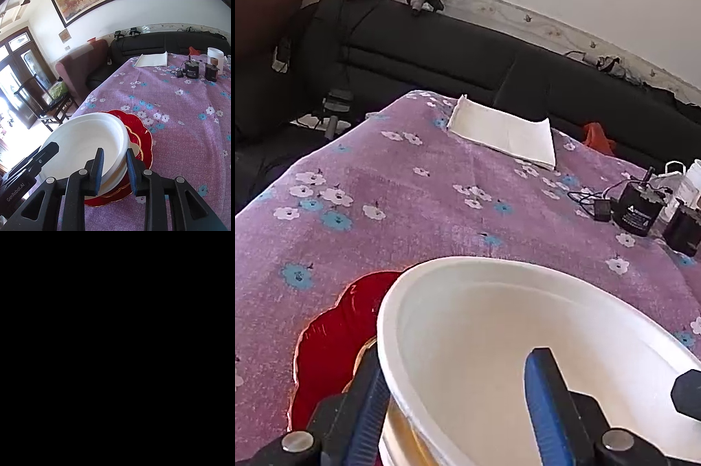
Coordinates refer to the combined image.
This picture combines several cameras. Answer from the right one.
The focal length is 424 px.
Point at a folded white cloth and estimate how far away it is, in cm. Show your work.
Position in the image: (506, 130)
Endpoints: (452, 111), (554, 146)
Size in the image = √((554 - 452)² + (146 - 111)²) = 108 px
Actual size ≈ 17.8 cm
Distance from the camera = focal length × actual size / size in the image = 424 × 17.8 / 108 = 69.9 cm
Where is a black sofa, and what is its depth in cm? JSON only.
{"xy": [461, 62], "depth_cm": 147.0}
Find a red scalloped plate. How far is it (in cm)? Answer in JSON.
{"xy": [337, 343], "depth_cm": 19.4}
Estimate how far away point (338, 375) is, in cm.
18.4
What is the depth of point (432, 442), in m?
0.092
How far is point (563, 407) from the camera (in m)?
0.092
